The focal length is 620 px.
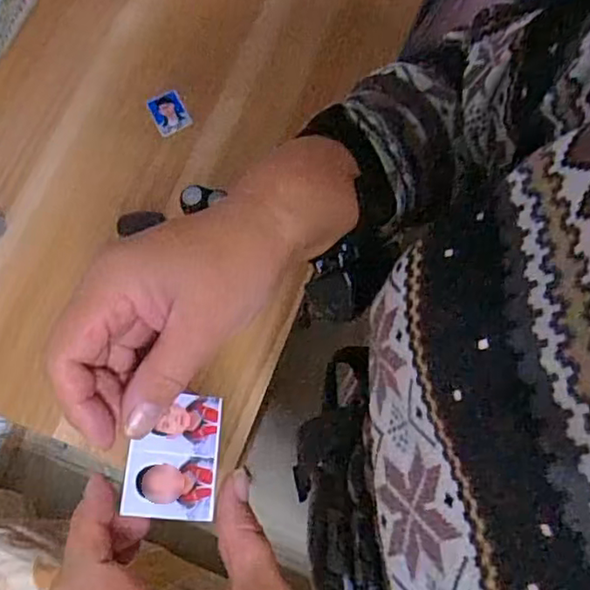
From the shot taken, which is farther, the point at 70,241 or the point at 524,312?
the point at 70,241

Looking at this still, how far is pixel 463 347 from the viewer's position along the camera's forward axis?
25.5cm

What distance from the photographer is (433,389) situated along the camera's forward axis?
0.864 feet

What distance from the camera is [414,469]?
0.28 meters

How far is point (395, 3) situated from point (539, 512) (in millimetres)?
1029

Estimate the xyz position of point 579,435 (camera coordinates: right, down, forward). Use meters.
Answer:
(0.097, 0.048, 0.212)

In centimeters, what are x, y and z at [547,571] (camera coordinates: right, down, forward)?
(8.6, 9.4, 21.1)

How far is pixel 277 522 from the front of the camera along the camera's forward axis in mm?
1314

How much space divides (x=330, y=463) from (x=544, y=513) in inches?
7.73

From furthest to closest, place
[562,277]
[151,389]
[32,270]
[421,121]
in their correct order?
1. [32,270]
2. [421,121]
3. [151,389]
4. [562,277]

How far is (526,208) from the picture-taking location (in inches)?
10.32

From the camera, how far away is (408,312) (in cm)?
28.7

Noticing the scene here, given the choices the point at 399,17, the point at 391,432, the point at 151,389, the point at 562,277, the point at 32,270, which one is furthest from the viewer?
the point at 399,17

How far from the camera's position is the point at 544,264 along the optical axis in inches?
9.62

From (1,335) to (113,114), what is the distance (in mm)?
295

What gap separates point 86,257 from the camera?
0.72m

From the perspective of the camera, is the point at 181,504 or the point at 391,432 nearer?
the point at 181,504

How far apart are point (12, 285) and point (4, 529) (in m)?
0.41

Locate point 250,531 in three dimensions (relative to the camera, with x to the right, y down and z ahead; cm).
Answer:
(-1.9, 10.2, 26.7)

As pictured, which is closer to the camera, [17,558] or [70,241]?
[70,241]

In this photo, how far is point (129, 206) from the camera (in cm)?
74.2

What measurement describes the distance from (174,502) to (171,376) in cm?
5.3

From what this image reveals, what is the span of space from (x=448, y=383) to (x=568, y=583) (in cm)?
8.2
